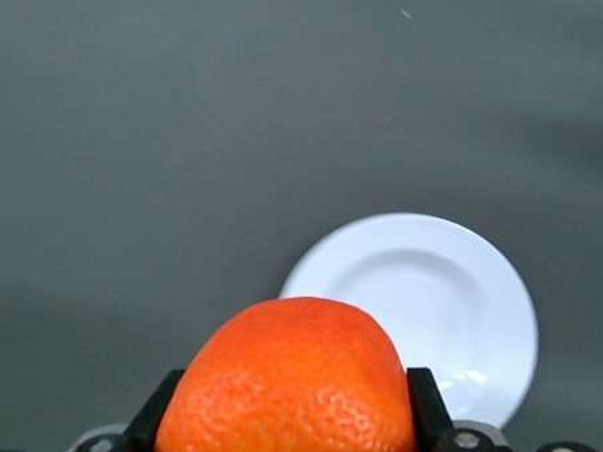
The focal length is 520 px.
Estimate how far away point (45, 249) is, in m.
0.471
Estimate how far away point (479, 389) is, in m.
0.455
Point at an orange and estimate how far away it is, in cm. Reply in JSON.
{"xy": [286, 414], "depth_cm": 11.5}
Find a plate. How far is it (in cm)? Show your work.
Pixel: (435, 300)
Edges: (332, 232), (533, 375)
Size in the image = sqrt((533 - 332)**2 + (375 - 232)**2) = 247 px
Actual size ~ 21.3 cm
Depth = focal length * actual size / size in the image = 520 * 21.3 / 247 = 44.8 cm
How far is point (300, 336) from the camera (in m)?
0.133
